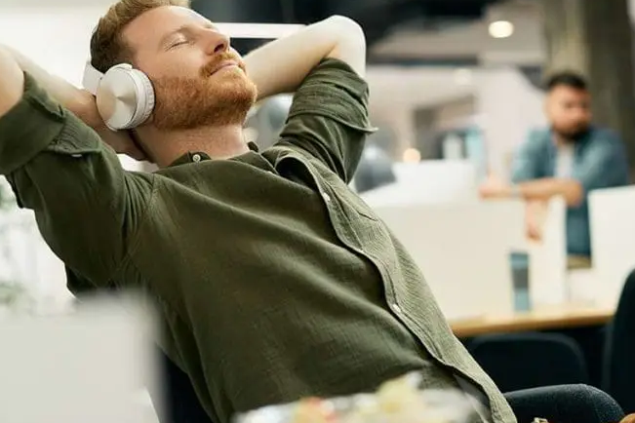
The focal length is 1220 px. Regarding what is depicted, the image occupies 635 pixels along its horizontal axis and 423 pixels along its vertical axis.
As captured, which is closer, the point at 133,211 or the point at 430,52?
the point at 133,211

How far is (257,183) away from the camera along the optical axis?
1745 mm

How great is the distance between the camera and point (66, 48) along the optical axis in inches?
91.3

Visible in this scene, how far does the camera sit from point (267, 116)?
426 centimetres

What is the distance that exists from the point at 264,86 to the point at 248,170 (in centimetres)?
34

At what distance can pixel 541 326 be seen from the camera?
375cm

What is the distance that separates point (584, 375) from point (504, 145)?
3526 millimetres

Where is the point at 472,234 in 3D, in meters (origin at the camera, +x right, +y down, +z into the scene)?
(0.50, 0.07, 3.94)

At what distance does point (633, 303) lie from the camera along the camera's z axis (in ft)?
12.1

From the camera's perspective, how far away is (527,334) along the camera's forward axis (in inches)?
147

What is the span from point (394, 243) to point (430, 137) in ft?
16.7

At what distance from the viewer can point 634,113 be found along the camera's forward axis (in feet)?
25.3

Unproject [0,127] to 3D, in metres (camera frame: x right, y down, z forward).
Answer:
(-0.36, -0.10, 1.41)

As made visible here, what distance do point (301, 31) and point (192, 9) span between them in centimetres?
19

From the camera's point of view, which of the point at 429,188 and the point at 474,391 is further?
the point at 429,188

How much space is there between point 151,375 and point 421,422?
85 centimetres

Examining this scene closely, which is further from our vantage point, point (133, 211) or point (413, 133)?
point (413, 133)

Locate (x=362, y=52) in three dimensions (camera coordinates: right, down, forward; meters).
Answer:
(0.08, -0.28, 2.15)

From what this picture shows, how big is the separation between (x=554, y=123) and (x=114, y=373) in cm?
455

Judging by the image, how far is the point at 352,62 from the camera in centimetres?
211

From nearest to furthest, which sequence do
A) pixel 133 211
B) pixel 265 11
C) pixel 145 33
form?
pixel 133 211 < pixel 145 33 < pixel 265 11

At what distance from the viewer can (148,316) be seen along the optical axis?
1.63 meters

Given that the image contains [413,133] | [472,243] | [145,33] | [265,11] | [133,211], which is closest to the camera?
[133,211]
